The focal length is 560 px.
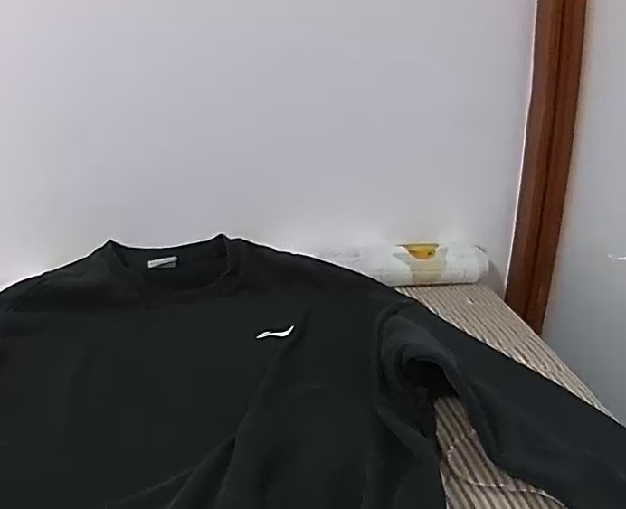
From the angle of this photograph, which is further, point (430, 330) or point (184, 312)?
point (184, 312)

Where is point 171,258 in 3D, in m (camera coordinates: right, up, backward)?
(-0.177, 0.000, -0.689)

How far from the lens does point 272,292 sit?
2.253 ft

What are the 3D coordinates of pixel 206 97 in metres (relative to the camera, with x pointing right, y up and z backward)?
(-0.132, 0.198, -0.671)

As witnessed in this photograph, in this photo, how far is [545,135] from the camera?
700mm

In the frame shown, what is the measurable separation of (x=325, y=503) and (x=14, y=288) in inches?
19.71

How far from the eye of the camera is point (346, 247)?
0.75 m

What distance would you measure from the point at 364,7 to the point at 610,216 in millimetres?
404

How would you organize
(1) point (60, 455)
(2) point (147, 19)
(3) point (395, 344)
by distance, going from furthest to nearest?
(2) point (147, 19), (3) point (395, 344), (1) point (60, 455)

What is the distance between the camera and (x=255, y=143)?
27.47 inches

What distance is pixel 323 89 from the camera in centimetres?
68.7

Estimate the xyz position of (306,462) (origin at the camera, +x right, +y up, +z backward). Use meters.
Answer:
(-0.007, -0.158, -0.407)

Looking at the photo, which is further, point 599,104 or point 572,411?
point 599,104

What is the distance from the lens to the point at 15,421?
47.0cm

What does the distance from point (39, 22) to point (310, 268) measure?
476 millimetres

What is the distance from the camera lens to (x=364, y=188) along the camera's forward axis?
73.5cm

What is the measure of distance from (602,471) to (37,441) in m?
0.50

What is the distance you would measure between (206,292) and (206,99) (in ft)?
0.78

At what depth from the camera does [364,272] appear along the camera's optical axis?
0.72 m

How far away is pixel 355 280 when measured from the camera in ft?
2.24

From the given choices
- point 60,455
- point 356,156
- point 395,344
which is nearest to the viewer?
point 60,455

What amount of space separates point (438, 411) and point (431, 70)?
0.44 meters
